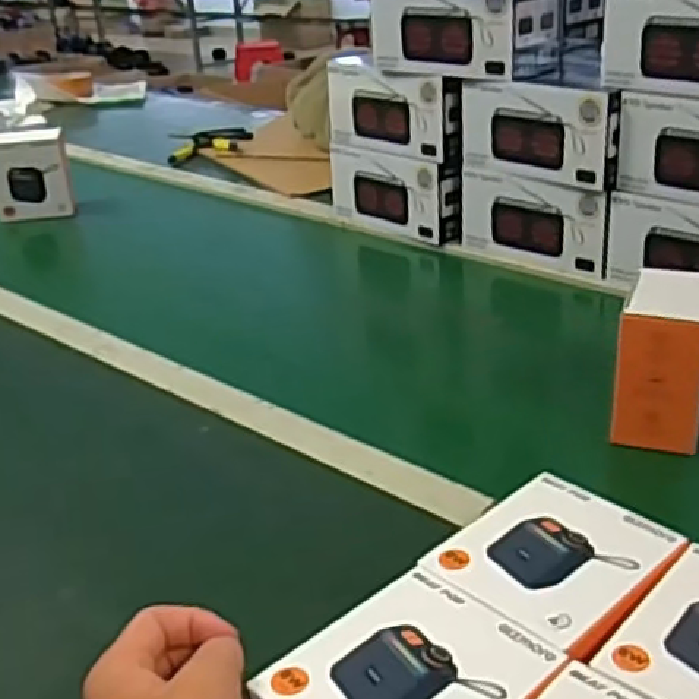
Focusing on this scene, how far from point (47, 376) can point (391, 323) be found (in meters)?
0.461

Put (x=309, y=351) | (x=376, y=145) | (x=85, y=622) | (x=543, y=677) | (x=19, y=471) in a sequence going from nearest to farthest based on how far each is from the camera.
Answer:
(x=543, y=677) → (x=85, y=622) → (x=19, y=471) → (x=376, y=145) → (x=309, y=351)

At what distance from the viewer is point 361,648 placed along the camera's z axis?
424 mm

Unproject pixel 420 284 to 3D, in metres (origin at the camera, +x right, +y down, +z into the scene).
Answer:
(0.090, -0.081, 1.123)

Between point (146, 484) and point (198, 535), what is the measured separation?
0.079m

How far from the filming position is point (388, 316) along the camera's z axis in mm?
1168

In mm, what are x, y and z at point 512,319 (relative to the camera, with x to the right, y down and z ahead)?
(193, -36, 1055)

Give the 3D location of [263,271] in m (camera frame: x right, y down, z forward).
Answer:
(-0.112, -0.107, 1.248)

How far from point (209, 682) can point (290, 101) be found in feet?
4.165

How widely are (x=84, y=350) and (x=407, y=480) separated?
37.5cm

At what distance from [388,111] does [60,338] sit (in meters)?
0.457

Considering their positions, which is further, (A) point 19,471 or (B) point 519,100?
(B) point 519,100

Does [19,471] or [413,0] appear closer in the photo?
[19,471]

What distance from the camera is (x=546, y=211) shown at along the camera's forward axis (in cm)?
97.7

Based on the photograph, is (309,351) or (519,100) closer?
(519,100)

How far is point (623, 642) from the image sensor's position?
0.413 metres

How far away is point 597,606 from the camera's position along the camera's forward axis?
1.425ft

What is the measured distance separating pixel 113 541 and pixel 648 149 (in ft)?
2.020

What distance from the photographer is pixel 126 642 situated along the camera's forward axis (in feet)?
1.358

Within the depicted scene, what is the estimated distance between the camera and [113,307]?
4.214ft

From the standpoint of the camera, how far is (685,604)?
1.407 feet

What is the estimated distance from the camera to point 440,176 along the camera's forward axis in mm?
1060

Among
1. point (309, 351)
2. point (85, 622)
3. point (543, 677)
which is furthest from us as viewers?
point (309, 351)
